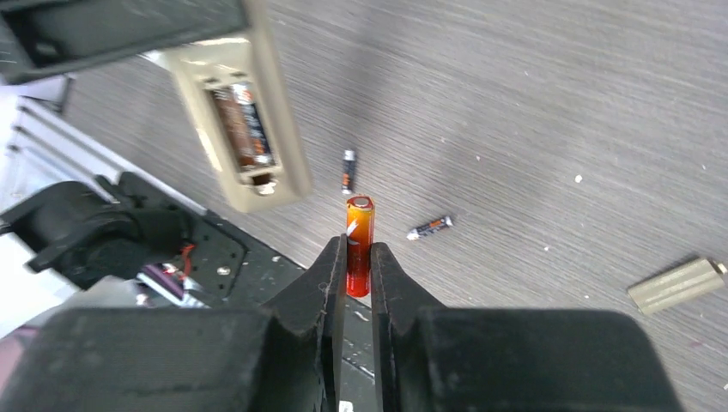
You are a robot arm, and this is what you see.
Depth check: which is nearer the camera, point (x=583, y=154) or point (x=300, y=208)? Point (x=583, y=154)
camera to point (x=439, y=260) distance pls
A rough figure will do. Write numbers in words. Thirteen inches
What is the direct line distance between point (x=583, y=154) and point (x=597, y=39)? A rough figure will do. Write numbers in words. Four inches
